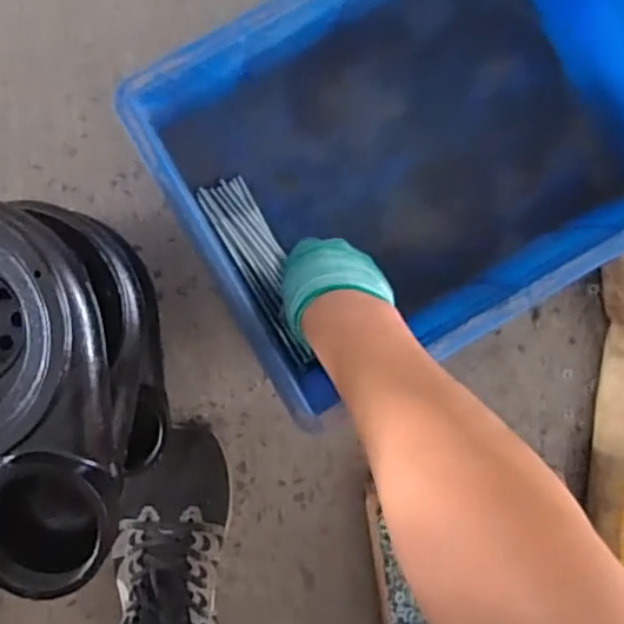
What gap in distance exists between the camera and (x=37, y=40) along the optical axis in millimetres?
587

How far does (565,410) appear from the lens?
67.4 centimetres

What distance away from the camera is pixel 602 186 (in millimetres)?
633

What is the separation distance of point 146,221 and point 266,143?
0.136 m

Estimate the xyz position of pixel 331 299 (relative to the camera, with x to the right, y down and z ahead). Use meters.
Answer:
(0.011, -0.009, 0.460)

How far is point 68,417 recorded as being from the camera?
1.170 feet

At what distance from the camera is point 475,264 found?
635mm

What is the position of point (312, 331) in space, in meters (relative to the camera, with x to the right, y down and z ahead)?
(-0.002, 0.013, 0.457)

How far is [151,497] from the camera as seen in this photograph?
581mm

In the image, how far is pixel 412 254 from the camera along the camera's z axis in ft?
2.060

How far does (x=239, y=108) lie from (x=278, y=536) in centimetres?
41.3

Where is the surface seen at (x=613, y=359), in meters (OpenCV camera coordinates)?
(0.283, 0.044, 0.646)

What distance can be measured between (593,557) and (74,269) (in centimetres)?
29.2

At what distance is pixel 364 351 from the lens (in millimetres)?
416

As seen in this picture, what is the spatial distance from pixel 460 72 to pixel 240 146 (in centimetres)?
22.0

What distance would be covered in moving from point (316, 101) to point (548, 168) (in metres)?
0.229

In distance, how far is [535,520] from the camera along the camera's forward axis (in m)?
0.303
